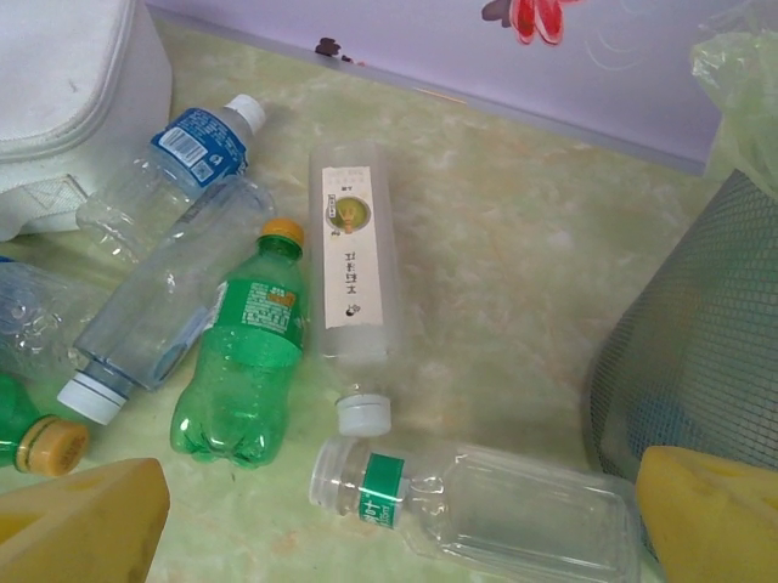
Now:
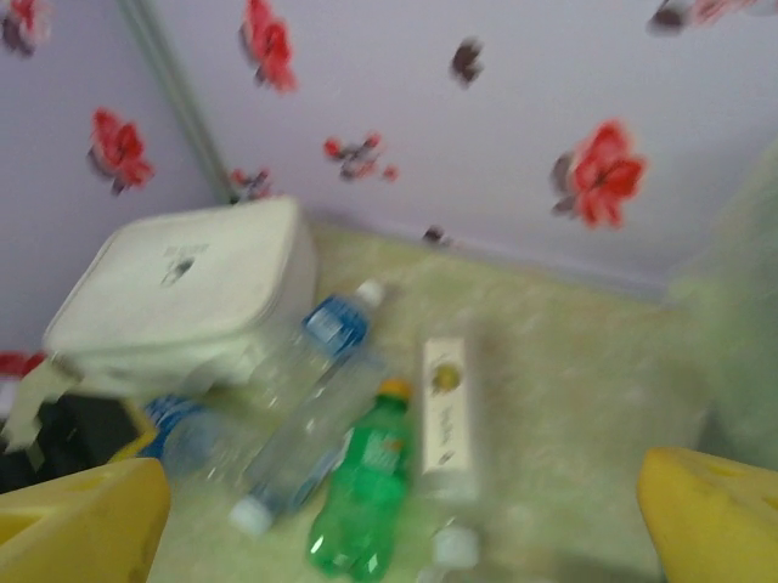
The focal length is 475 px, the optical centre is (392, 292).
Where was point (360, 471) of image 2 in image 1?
[239, 333]
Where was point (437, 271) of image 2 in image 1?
[333, 92]
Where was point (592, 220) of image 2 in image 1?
[526, 32]
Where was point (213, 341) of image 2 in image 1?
[6, 164]
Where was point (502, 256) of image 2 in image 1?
[413, 79]
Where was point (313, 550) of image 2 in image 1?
[181, 433]
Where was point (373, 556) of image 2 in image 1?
[262, 433]
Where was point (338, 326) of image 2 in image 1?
[202, 148]
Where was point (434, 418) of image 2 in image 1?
[336, 263]
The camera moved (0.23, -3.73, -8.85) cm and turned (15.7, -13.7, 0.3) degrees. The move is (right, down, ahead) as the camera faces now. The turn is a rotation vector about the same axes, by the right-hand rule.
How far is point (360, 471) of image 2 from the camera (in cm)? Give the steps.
In image 1: (239, 333)
Lens distortion: small
With the camera's turn undone = (239, 333) rotated by (-15.7, 13.7, -0.3) degrees = (353, 467)
Disparity in x = 353 − 360 = -7 px, too small to triangulate
Depth by eye ≈ 35.0 cm
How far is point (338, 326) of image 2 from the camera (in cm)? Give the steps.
In image 1: (202, 148)
Lens distortion: small
With the camera's turn undone = (202, 148) rotated by (-15.7, 13.7, -0.3) degrees = (330, 288)
Disparity in y = 288 − 326 = -38 px
Pixels from centre = 288 − 292 = -4 px
Depth = (focal length × move down − pixels from centre × move ahead) ÷ disparity = (475 × (-3.73) − (-4) × (-8.85)) ÷ (-38) = (-1771.75 − 35.4) ÷ (-38) = -1807.15 ÷ (-38) = 47.6 cm
